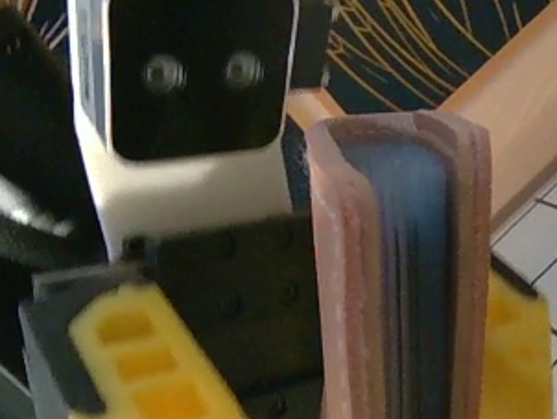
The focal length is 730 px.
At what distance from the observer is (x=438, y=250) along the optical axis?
6.1 centimetres

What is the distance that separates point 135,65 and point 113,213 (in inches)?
1.52

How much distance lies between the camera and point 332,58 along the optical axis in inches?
28.73

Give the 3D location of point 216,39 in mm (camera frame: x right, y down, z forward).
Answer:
(-13, -37, 168)

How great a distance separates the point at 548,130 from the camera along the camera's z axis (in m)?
0.78

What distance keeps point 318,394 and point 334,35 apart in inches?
22.68

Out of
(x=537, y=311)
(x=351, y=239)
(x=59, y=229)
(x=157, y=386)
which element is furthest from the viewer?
(x=59, y=229)

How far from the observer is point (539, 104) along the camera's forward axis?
0.77 meters

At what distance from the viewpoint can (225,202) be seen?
0.622ft

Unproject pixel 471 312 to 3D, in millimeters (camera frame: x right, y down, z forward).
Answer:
(17, 9, 63)

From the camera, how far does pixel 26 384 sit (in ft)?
0.85

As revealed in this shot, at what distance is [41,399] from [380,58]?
0.64 m

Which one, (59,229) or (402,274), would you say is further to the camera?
(59,229)

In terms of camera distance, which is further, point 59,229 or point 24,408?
point 24,408

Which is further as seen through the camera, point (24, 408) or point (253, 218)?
point (24, 408)

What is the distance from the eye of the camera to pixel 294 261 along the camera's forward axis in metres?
0.19

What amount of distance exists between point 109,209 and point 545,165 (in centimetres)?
68.7

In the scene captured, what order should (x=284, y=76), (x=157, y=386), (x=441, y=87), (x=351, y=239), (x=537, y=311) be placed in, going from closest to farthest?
1. (x=351, y=239)
2. (x=157, y=386)
3. (x=537, y=311)
4. (x=284, y=76)
5. (x=441, y=87)

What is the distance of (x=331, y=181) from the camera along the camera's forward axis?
6.2 centimetres

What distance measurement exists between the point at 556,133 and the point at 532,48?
95 millimetres

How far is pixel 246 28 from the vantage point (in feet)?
0.56

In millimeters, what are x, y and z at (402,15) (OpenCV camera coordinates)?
(124, -189, 733)
